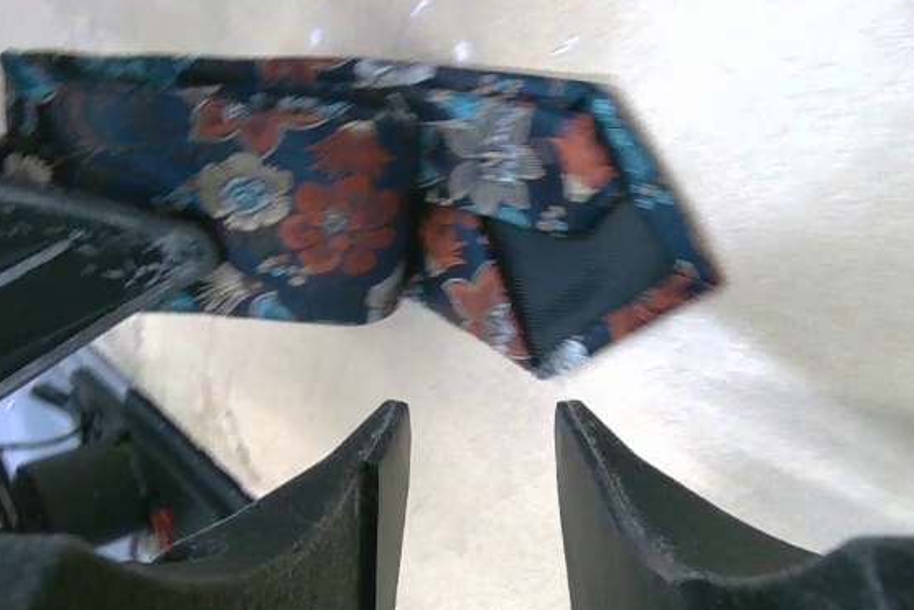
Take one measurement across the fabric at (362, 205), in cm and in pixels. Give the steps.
Real span ~ 17.4 cm
Opposite edges: (7, 166), (694, 243)
Apparent span = sqrt((694 - 7)**2 + (243 - 166)**2) = 691 px
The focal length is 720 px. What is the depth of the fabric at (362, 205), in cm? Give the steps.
Distance = focal length * real span / apparent span = 720 * 17.4 / 691 = 18.1 cm
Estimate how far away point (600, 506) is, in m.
0.091
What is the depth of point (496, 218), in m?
0.201
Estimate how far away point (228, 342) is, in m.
0.347
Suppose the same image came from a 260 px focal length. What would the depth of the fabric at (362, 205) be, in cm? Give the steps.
Distance = focal length * real span / apparent span = 260 * 17.4 / 691 = 6.5 cm
